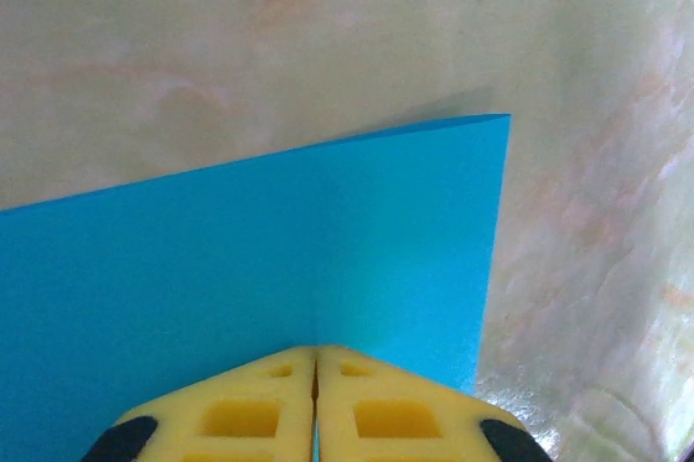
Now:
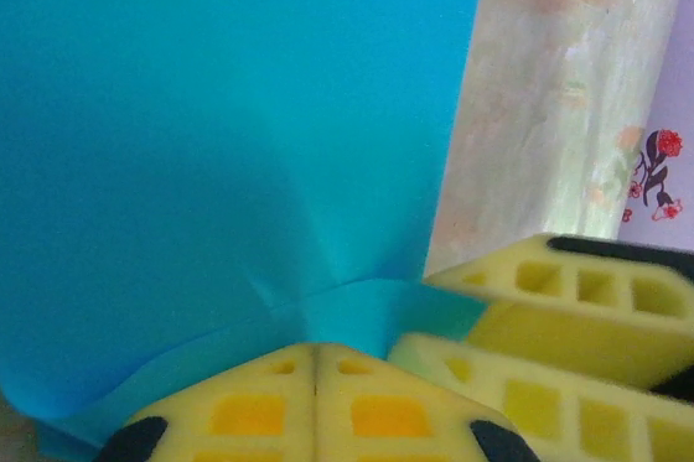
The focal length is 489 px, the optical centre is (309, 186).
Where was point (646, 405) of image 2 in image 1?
out of view
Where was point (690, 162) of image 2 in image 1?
out of view
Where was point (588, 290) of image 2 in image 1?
out of view
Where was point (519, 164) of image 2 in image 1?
[593, 309]
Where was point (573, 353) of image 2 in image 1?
out of view
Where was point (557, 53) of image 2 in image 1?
[641, 186]
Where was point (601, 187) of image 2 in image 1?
out of view
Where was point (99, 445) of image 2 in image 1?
on the gripper
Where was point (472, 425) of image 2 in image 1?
on the gripper
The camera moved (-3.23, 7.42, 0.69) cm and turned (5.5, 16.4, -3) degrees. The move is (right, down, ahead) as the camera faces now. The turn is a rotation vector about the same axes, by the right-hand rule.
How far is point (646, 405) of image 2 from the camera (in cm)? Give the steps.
Same point in image 1: out of view, so can't triangulate
Estimated depth ≈ 8.7 cm
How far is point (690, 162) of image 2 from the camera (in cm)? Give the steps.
Same point in image 1: out of view, so can't triangulate
Estimated depth ≈ 53.0 cm
